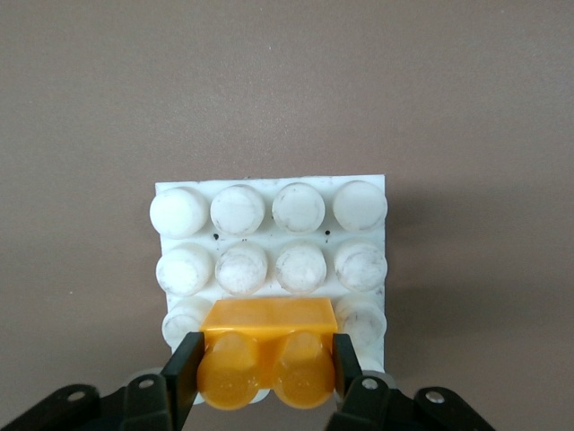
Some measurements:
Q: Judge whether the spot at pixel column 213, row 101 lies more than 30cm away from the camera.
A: No
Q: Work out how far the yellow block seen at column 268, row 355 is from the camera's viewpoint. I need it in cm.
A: Around 15.2cm
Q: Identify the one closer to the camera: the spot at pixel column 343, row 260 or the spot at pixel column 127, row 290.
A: The spot at pixel column 343, row 260
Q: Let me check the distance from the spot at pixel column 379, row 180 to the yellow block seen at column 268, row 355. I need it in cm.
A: Around 10.3cm
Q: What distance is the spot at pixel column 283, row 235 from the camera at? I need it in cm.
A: Around 18.6cm
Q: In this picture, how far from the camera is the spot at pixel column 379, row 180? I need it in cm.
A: Around 18.4cm
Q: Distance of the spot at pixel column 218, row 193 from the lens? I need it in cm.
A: Around 17.5cm
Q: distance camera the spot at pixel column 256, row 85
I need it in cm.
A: Around 18.1cm
